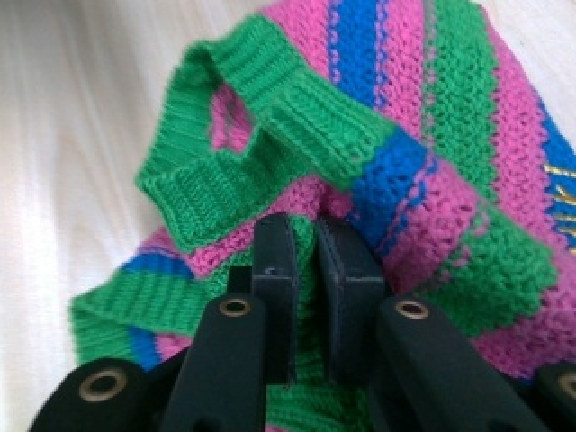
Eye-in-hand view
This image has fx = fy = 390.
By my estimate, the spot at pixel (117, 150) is 14.8 cm from the camera.
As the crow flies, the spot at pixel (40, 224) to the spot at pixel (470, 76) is 14.8 cm.
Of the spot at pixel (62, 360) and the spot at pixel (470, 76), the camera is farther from the spot at pixel (62, 360).
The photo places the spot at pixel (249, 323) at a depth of 6.5 cm.
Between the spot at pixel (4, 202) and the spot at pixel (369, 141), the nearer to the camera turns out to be the spot at pixel (369, 141).
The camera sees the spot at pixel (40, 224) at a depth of 14.0 cm.
